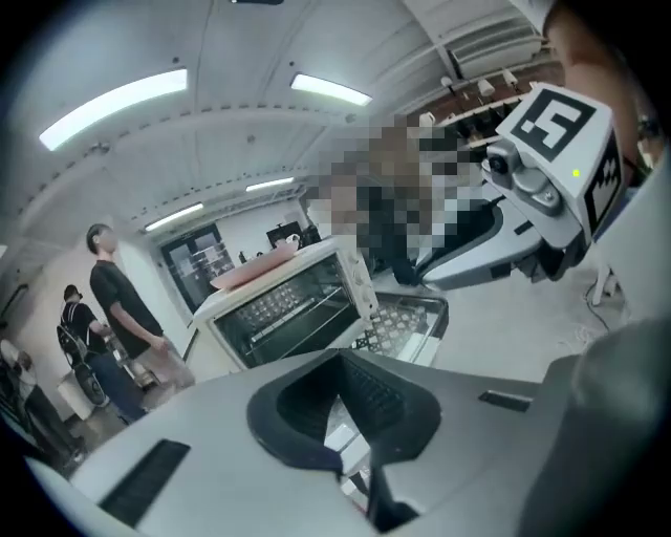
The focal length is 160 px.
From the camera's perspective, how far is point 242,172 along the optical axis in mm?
2909

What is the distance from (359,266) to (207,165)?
336.2cm

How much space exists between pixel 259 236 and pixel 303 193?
2142 millimetres

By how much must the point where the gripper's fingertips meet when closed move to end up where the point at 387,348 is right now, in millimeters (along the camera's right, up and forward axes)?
(130, -153, 273)

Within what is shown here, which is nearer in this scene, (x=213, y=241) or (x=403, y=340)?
(x=403, y=340)

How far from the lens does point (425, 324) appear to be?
0.40 meters

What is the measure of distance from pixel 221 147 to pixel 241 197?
210.6 centimetres

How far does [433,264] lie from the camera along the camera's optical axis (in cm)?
12.3

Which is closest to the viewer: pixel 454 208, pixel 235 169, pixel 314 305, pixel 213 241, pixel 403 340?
pixel 454 208

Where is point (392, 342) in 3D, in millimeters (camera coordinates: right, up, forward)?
(156, -195, 395)

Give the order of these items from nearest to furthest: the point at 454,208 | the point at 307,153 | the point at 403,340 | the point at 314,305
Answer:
the point at 454,208, the point at 403,340, the point at 314,305, the point at 307,153

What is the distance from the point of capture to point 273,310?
1.788ft

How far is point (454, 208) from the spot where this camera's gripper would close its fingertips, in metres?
0.15

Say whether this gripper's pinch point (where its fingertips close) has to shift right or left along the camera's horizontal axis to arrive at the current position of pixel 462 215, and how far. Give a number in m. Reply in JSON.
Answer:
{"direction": "right", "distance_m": 0.111}

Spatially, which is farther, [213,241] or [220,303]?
[213,241]

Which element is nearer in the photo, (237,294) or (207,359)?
(237,294)

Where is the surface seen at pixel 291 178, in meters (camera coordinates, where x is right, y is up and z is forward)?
(-1.128, 2.417, 3.715)

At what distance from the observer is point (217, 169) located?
2.31 meters

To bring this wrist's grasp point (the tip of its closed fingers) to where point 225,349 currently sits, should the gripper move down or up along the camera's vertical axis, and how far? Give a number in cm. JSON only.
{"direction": "down", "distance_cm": 9.6}

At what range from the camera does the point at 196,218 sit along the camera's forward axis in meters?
3.48

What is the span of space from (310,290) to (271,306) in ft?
0.55

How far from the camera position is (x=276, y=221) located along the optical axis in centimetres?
532.8

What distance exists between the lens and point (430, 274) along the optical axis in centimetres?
12.2

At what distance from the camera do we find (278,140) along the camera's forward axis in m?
2.39

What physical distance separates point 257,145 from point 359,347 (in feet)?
11.33

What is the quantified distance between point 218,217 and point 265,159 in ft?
7.59

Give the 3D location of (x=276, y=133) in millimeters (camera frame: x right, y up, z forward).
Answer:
(-1043, 2439, 2181)
